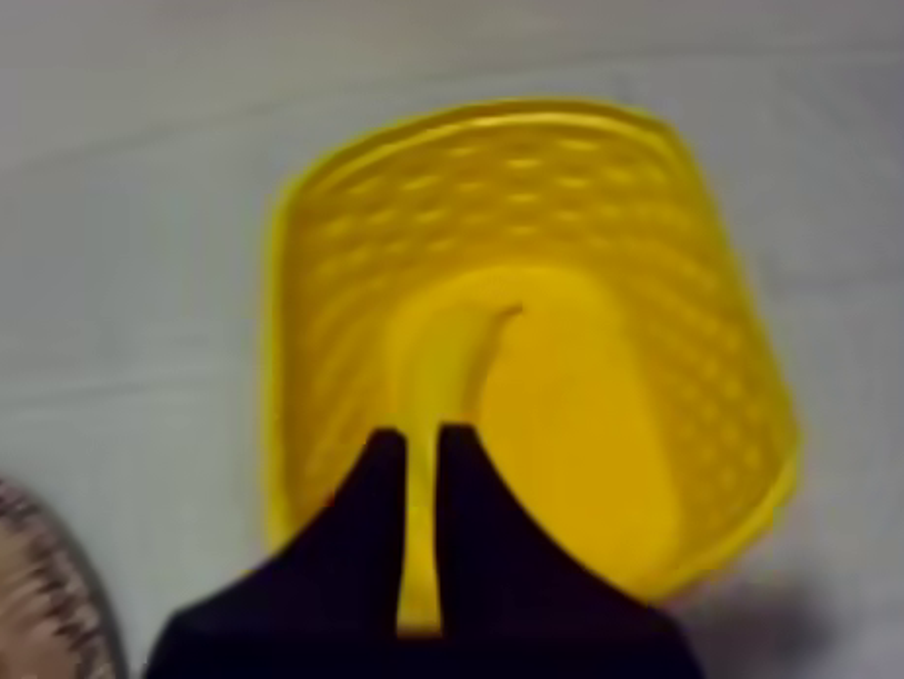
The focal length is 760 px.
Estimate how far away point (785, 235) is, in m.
0.392
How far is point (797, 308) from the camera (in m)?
0.368
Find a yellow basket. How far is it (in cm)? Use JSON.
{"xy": [507, 286], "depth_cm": 38.7}
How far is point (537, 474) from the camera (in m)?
0.338
